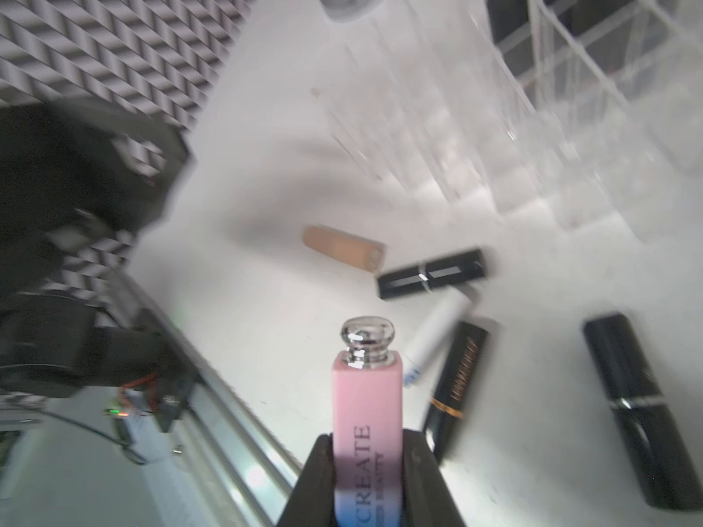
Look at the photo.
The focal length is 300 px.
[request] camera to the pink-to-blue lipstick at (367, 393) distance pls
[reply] 0.077 m from the camera.
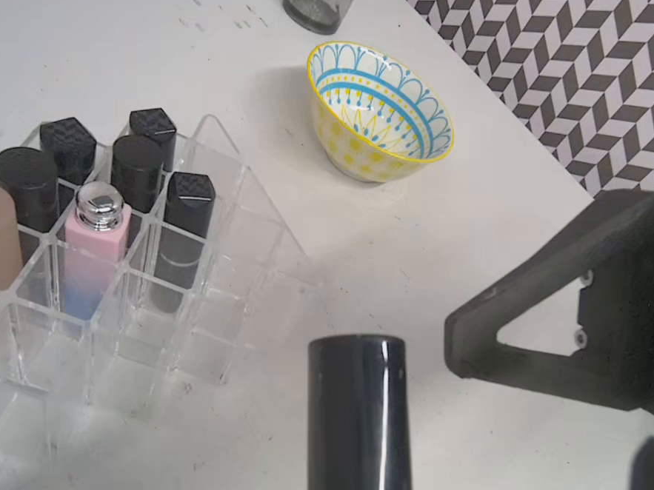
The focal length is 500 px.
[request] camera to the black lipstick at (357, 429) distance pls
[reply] 0.098 m from the camera.
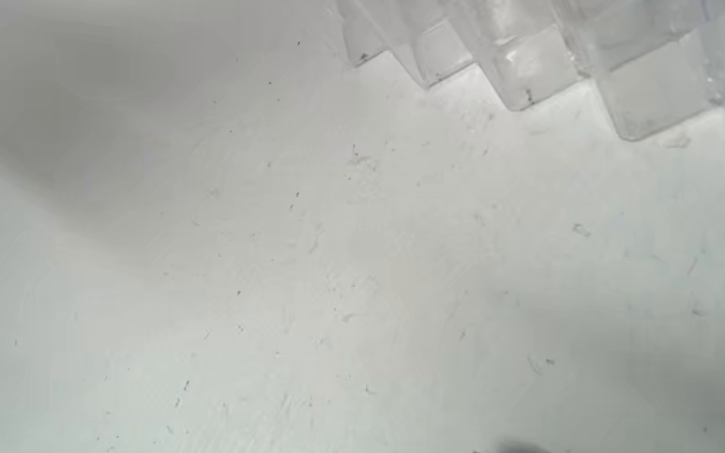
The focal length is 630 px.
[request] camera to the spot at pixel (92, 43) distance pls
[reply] 0.379 m from the camera.
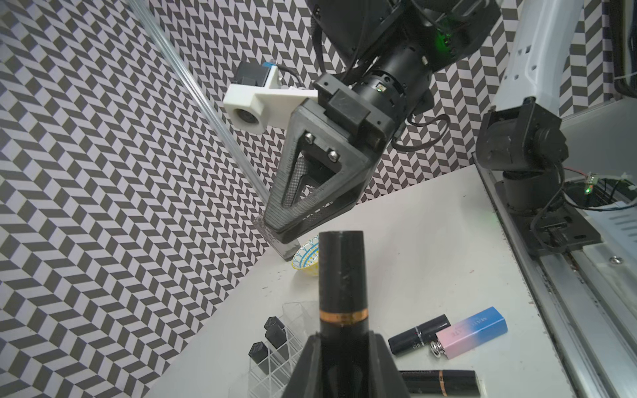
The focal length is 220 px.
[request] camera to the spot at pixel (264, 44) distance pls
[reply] 0.621 m from the camera.
